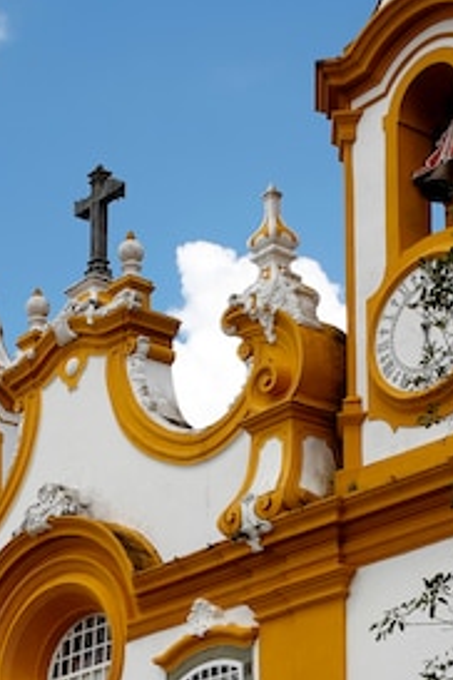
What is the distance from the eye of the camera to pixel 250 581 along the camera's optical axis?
74.5ft

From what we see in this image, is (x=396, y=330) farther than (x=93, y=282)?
No

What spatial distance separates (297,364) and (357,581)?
2427mm

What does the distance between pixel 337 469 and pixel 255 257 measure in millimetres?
2588

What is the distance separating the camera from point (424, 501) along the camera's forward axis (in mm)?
20647

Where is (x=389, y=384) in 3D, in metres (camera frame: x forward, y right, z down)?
(21.83, 1.59, 0.44)

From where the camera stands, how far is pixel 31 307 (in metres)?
27.8

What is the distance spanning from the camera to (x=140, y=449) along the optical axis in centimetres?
2503

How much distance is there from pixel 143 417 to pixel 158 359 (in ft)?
3.63

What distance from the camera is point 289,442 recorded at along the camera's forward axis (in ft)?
73.9

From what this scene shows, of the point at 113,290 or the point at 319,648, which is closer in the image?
the point at 319,648

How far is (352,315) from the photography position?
22.6m

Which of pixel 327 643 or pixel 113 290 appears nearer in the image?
pixel 327 643

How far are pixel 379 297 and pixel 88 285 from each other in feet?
17.8

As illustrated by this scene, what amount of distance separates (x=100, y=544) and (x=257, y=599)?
10.1ft

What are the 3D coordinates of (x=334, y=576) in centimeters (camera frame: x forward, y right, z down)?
(2157, 105, 229)

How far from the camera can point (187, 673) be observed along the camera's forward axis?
23479mm

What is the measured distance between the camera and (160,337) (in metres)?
26.0

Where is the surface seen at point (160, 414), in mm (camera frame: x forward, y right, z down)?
(25119, -743, 841)

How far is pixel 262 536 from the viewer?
22323 mm

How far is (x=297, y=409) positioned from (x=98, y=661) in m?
4.71
